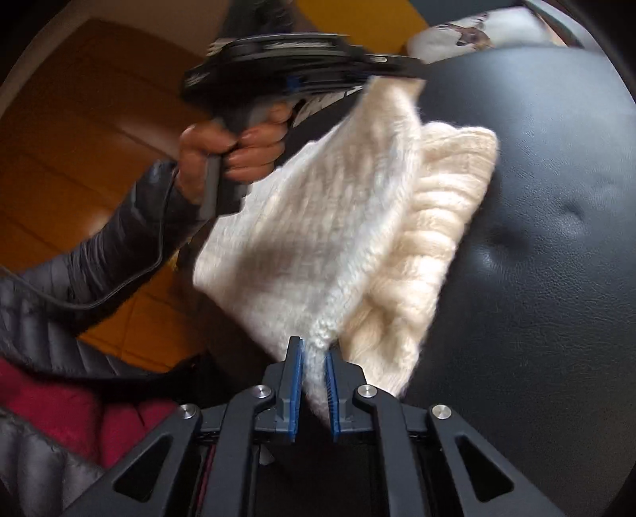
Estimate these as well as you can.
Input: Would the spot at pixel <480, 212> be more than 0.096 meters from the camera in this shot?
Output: yes
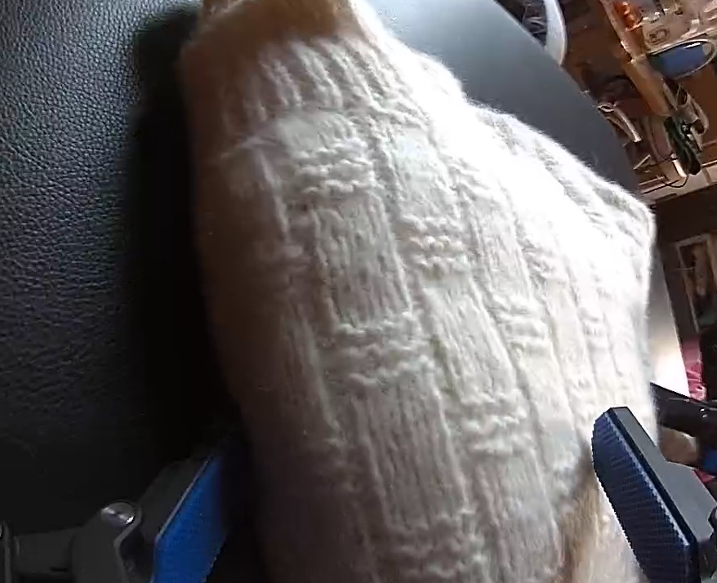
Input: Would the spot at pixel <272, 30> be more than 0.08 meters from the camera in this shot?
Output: yes
